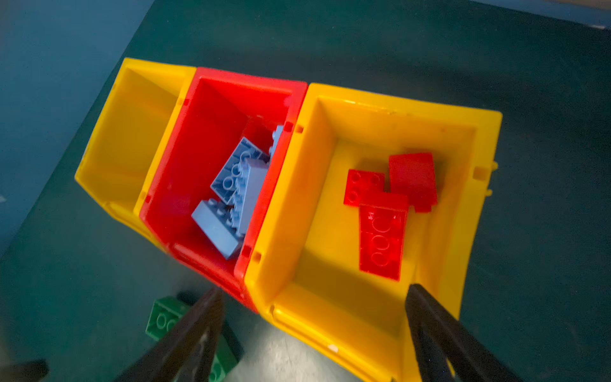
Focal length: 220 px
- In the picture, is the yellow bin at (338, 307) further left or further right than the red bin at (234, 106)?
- Right.
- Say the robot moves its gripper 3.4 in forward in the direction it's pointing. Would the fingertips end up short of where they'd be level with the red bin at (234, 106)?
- Yes.
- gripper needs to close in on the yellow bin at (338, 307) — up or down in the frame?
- Down.
